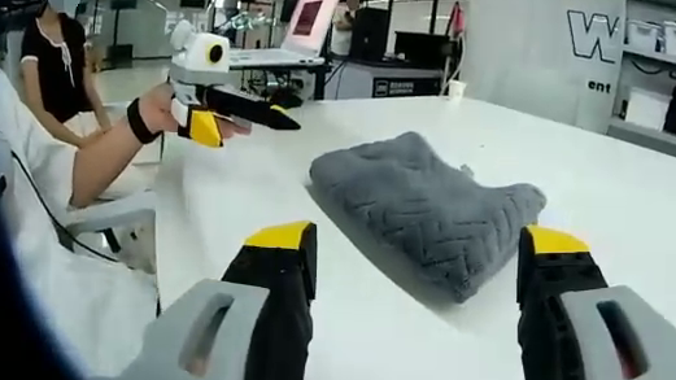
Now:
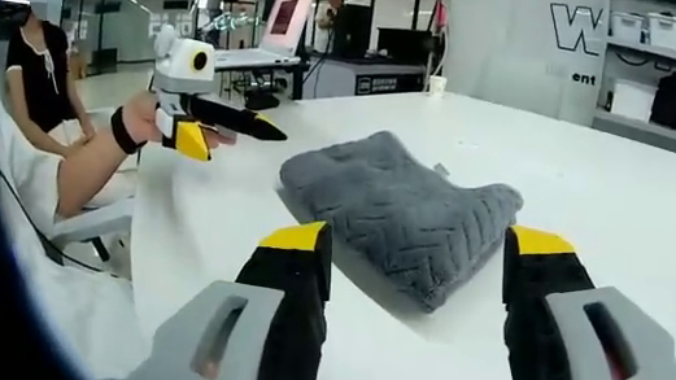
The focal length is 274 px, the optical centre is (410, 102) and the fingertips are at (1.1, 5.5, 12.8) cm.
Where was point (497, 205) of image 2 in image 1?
[524, 204]
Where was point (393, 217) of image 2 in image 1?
[429, 212]
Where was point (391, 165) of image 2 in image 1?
[420, 165]
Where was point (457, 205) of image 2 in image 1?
[487, 202]
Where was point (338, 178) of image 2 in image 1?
[369, 176]
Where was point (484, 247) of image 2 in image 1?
[512, 242]
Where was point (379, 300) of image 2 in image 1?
[411, 291]
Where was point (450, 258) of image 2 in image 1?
[484, 250]
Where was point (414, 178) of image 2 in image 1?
[443, 177]
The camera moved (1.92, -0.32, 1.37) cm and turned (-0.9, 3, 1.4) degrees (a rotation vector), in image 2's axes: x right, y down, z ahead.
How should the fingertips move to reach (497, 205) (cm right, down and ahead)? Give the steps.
Match in image 1: (524, 204)
Lens distortion: too large to triangulate
Estimated depth ~ 22.3 cm
Right of the camera ~ 7.7 cm
Down from the camera ~ 9.2 cm
Offset = (right, down, depth) - fingertips = (7.7, 9.2, 22.3) - (1.1, 5.5, 12.8) = (6.6, 3.7, 9.5) cm
Would the fingertips close on that exact spot? no
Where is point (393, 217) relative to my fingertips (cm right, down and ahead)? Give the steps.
Match in image 1: (429, 212)
Lens distortion: too large to triangulate
Estimated depth ~ 20.4 cm
Right of the camera ~ -1.3 cm
Down from the camera ~ 9.1 cm
Offset = (right, down, depth) - fingertips = (-1.3, 9.1, 20.4) - (1.1, 5.5, 12.8) = (-2.4, 3.6, 7.6) cm
Would the fingertips close on that exact spot? no
